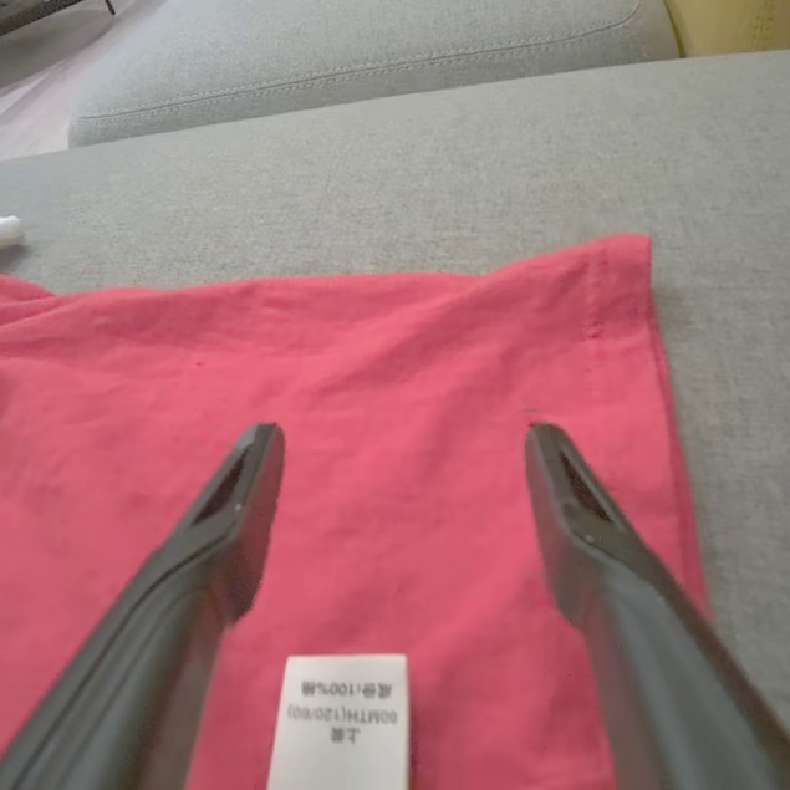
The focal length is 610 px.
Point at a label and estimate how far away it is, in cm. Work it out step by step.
Pixel: (342, 725)
Edges: (278, 722), (408, 722)
Size in pixels = 408 − 278 = 130 px
True size ≈ 2.6 cm
Distance from the camera = focal length × true size / size in pixels = 610 × 2.6 / 130 = 12.2 cm
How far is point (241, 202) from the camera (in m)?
0.273
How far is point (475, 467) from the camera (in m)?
0.155
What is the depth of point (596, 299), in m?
0.174
